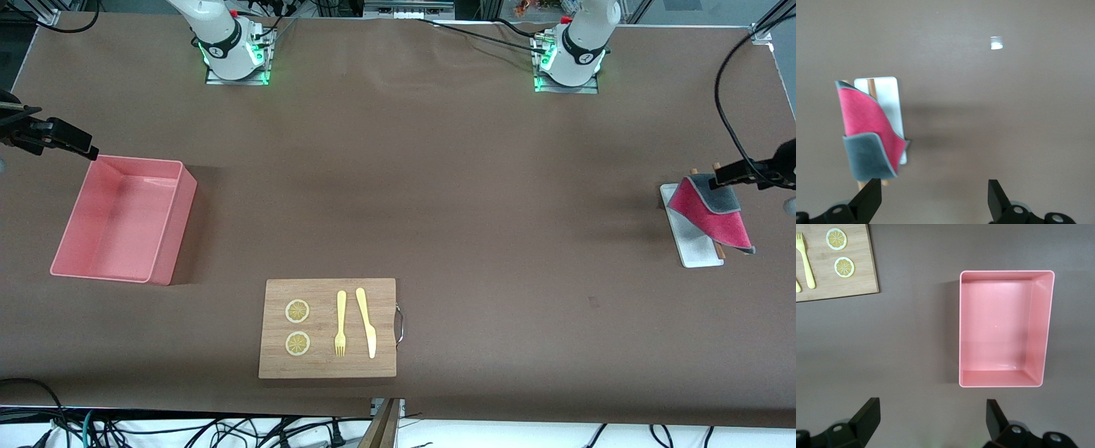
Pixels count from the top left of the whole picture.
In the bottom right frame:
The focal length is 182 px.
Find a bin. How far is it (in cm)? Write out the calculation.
Pixel: (1006, 380)
Edge pixels: (1006, 271), (1006, 387)
Span in pixels = 387 - 271 = 116 px
Physical span ≈ 32.3 cm
Depth = focal length * physical span / span in pixels = 182 * 32.3 / 116 = 50.7 cm
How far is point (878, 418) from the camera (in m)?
0.148
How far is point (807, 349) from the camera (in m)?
0.606
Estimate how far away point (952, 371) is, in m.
0.616
